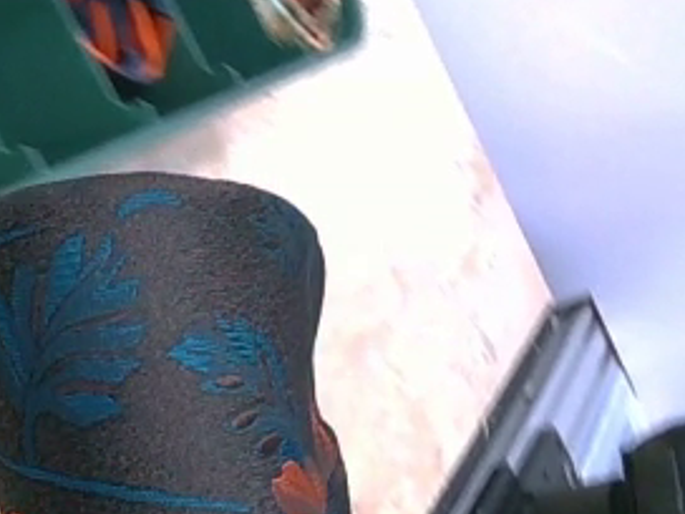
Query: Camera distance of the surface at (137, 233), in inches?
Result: Around 3.7 inches.
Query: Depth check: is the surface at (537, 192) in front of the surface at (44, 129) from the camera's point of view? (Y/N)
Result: N.
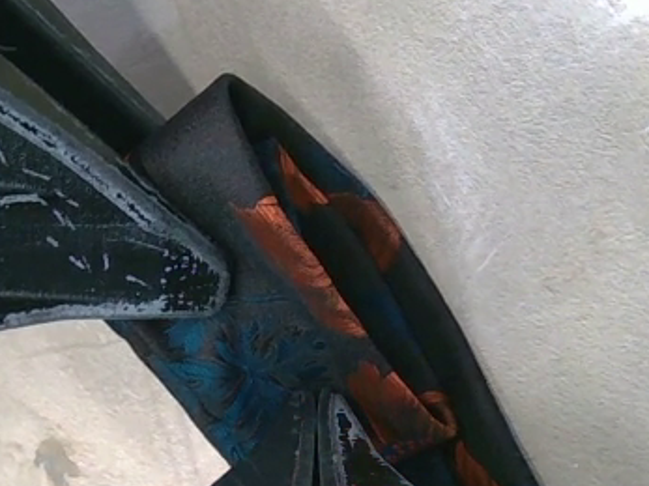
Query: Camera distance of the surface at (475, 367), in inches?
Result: Around 6.0 inches.
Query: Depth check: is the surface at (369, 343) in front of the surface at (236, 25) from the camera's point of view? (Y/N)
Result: Y.
